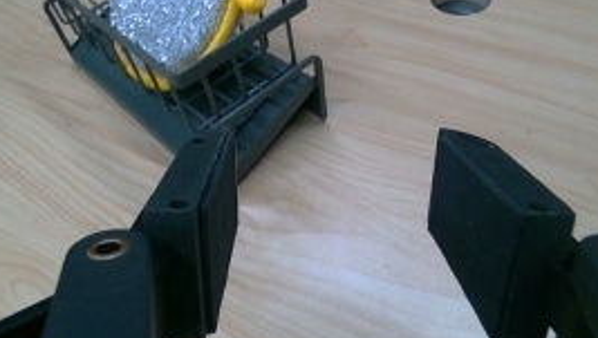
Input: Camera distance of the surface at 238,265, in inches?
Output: 11.1 in from the camera.
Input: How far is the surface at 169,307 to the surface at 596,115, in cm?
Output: My estimate is 32.4 cm.
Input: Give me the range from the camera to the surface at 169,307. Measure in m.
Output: 0.078 m.
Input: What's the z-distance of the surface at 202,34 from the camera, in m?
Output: Roughly 0.275 m from the viewpoint.
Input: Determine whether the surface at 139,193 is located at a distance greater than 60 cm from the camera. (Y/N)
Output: N
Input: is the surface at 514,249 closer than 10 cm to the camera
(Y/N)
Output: Y
